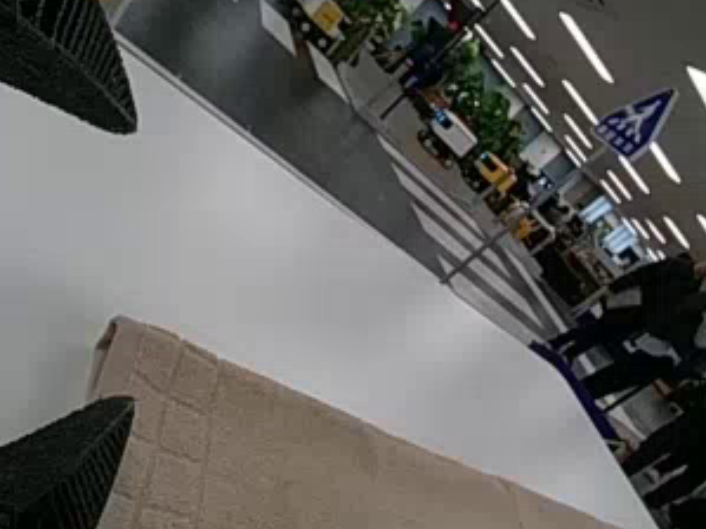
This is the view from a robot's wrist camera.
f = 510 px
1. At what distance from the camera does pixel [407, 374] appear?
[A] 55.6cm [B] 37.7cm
[A]
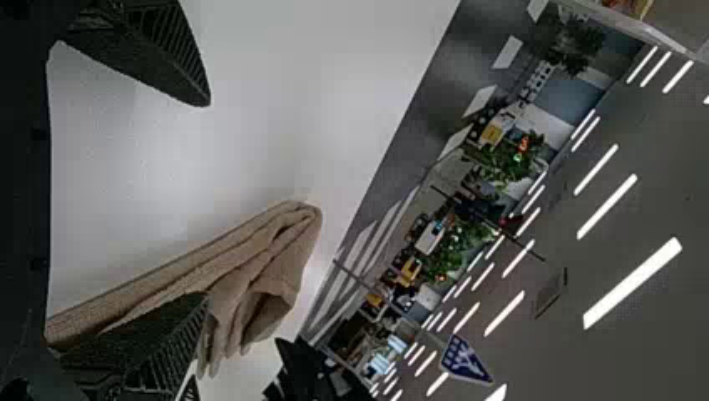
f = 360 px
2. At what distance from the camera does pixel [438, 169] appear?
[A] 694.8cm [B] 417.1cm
[A]
